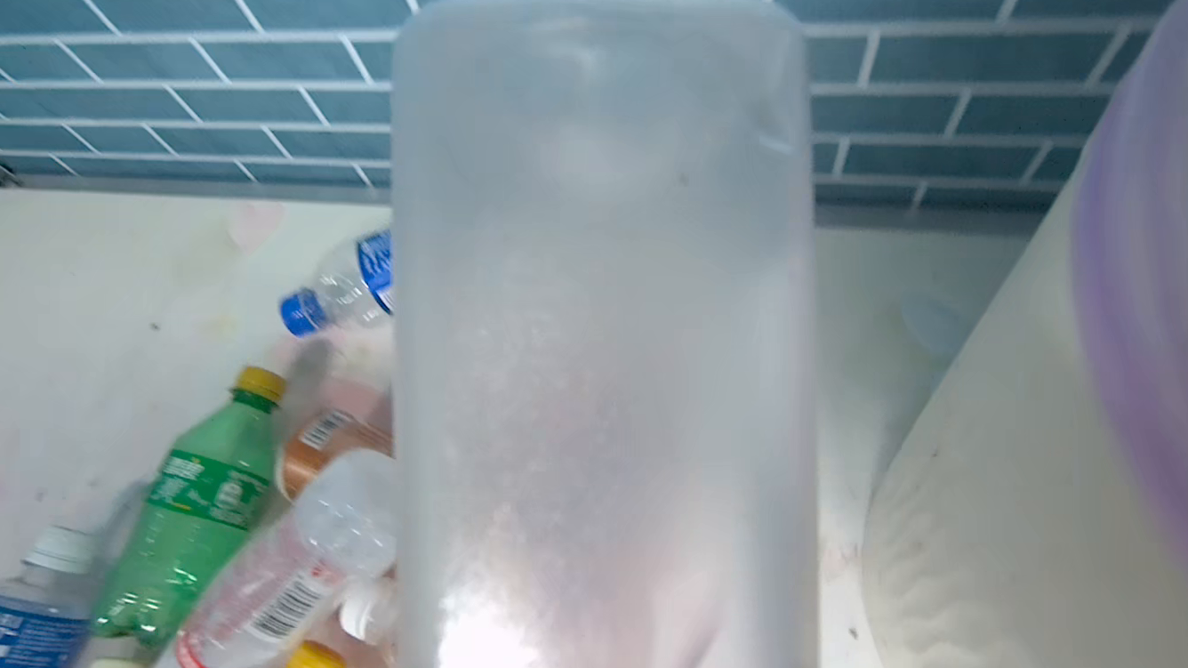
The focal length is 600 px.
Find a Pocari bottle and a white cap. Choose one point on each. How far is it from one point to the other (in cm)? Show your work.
Pocari bottle: pixel (349, 294), depth: about 42.6 cm
White cap: pixel (64, 550), depth: about 37.7 cm
Gap in the image plane: about 22.0 cm
Depth gap = 42.6 - 37.7 = 4.9 cm
Straight-line distance = sqrt(gap in the image plane^2 + depth gap^2) = sqrt(22.0^2 + 4.9^2) = 22.5 cm
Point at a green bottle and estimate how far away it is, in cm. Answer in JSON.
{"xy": [200, 517], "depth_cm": 36.1}
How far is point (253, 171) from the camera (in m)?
0.570
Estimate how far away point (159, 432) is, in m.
0.451
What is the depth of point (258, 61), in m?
0.449
